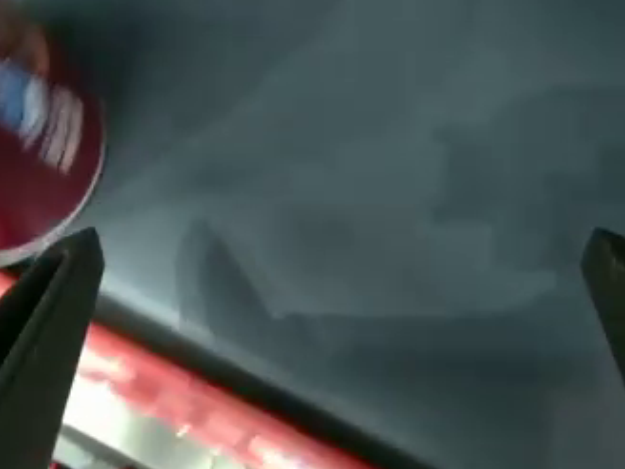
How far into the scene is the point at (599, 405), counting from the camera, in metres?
That's 0.159 metres.

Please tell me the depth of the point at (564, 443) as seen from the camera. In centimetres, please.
Its depth is about 15.8 centimetres.

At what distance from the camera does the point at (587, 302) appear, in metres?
It's 0.165 metres away.

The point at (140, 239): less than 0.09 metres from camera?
No.

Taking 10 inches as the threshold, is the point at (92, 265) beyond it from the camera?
No.

